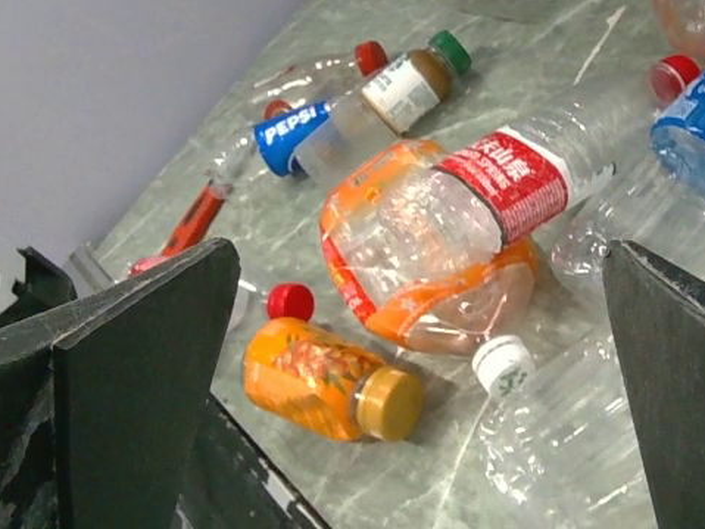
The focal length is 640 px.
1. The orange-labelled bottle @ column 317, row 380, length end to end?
120 millimeters.
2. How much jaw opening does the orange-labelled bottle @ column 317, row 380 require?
57 millimeters.
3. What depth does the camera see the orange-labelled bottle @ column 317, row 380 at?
372 millimeters.
